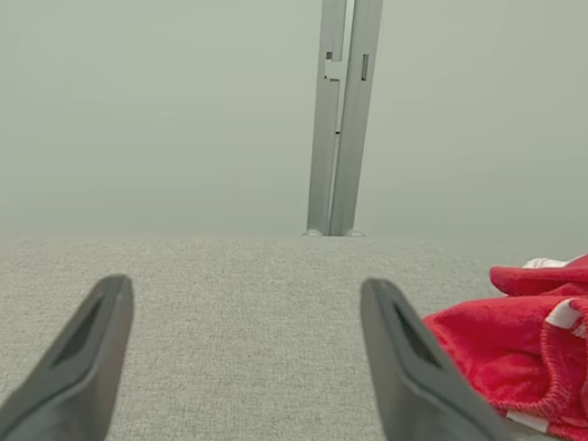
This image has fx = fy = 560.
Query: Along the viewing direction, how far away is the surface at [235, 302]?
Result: around 0.400 m
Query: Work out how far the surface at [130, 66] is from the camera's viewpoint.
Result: around 0.762 m
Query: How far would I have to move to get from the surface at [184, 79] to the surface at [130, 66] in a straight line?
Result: around 0.077 m
